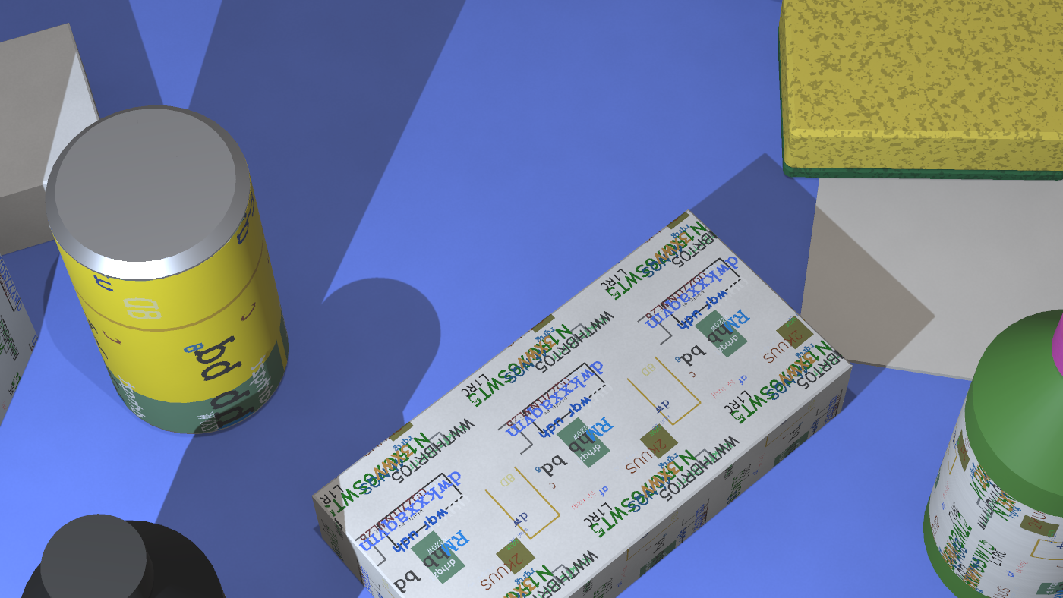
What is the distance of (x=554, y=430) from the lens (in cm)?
74.8

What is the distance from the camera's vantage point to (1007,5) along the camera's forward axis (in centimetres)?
83.9

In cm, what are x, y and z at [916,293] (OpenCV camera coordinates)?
(14.3, -0.2, 81.5)

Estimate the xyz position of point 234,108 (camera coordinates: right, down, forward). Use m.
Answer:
(-0.117, -0.075, 0.860)

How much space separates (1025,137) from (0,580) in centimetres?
40.5

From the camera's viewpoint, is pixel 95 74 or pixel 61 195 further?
pixel 95 74

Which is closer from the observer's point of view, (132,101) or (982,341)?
(982,341)

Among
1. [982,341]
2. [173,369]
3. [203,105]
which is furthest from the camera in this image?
[203,105]

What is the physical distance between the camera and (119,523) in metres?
0.62

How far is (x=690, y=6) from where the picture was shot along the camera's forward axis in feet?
2.89

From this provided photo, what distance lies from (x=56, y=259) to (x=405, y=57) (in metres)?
0.16

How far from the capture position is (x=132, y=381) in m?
0.76

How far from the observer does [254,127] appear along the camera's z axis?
85.6 cm

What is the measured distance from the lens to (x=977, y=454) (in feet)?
2.24

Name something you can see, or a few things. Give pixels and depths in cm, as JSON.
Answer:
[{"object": "box", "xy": [591, 435], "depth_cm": 74.7}]

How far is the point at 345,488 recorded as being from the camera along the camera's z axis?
2.425 feet

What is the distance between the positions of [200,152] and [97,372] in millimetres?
135

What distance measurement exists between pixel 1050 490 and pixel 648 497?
14.0cm
